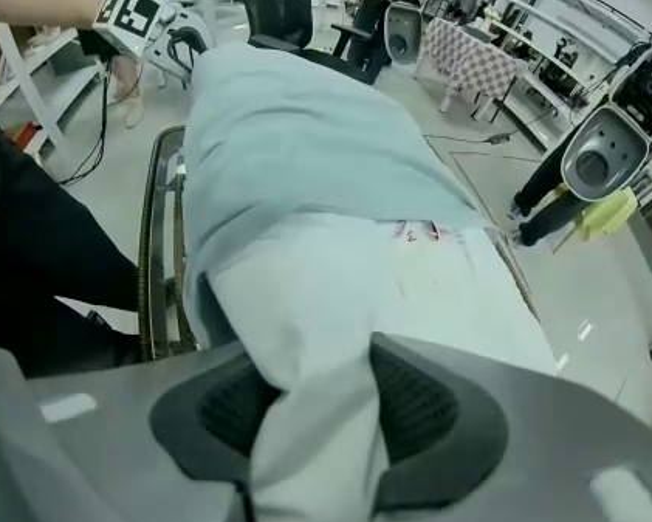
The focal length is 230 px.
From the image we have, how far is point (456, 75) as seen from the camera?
1499 mm

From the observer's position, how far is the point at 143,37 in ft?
0.542

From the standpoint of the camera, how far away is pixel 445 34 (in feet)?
4.815

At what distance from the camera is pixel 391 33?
1194 mm

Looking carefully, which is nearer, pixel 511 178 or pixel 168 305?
pixel 168 305

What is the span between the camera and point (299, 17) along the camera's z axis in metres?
0.826

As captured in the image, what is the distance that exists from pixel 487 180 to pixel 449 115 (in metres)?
0.894

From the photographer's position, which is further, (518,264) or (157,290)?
(518,264)

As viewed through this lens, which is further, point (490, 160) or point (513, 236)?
point (490, 160)

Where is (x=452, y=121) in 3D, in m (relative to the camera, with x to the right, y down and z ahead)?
(1.269, -1.334, 1.862)

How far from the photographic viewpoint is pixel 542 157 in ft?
6.714

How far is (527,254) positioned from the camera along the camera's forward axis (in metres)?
1.334

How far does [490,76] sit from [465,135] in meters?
0.634

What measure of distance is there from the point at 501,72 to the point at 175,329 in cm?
279.4

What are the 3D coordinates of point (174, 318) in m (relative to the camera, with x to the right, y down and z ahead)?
(-0.207, 0.085, 0.291)

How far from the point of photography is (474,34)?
1311 millimetres

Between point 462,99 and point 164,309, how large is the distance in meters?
3.286
